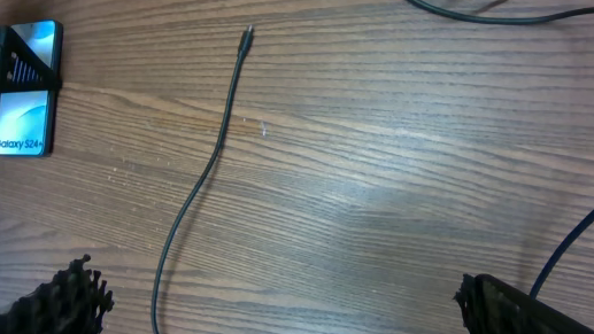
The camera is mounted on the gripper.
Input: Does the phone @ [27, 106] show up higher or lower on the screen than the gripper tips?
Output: higher
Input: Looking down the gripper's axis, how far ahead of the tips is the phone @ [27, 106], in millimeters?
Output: 326
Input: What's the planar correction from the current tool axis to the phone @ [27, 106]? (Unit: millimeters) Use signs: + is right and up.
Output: (-295, -51)
